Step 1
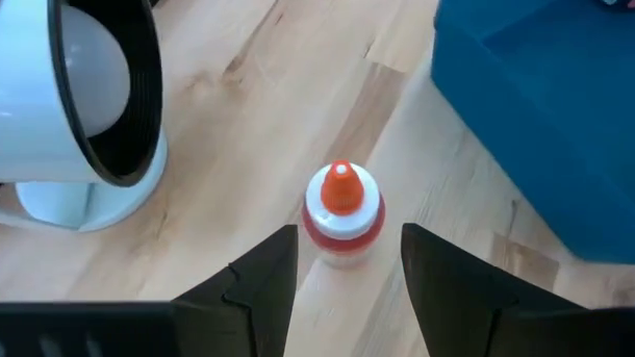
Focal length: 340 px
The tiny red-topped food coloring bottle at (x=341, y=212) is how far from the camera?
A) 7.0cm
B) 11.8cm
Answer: B
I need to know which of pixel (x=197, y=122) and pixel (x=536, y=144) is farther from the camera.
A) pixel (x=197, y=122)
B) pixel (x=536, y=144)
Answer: A
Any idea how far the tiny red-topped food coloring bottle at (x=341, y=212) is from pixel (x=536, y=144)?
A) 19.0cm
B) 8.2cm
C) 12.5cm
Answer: C
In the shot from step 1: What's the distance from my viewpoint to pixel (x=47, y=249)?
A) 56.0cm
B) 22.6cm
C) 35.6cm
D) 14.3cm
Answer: B
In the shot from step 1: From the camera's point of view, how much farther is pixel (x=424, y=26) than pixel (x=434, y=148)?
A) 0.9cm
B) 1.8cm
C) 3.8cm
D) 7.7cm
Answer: C
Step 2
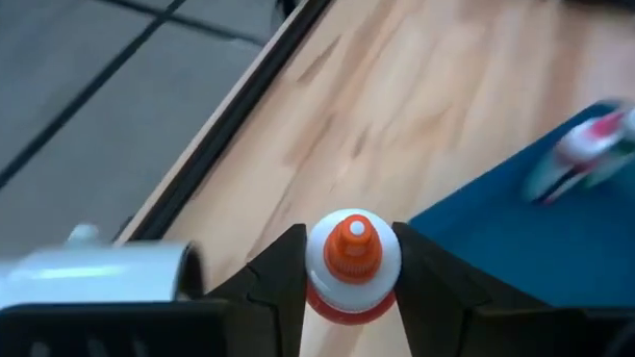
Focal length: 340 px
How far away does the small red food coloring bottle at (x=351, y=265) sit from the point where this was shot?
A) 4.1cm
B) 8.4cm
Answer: B
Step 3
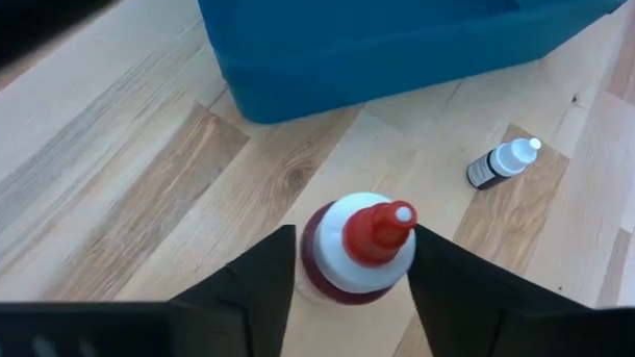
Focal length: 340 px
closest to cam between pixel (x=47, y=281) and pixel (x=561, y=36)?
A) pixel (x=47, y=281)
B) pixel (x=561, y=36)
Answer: A
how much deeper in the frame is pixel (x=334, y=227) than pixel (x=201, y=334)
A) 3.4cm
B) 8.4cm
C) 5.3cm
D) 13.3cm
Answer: C
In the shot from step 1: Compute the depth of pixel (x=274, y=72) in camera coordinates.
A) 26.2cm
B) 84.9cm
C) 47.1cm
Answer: A
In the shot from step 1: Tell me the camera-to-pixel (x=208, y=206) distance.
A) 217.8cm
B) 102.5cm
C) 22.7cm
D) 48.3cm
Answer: C
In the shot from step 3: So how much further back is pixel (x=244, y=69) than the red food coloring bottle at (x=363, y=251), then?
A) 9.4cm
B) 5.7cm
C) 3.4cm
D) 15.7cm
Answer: B
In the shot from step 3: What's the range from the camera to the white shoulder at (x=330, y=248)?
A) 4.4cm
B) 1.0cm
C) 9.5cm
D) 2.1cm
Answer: C
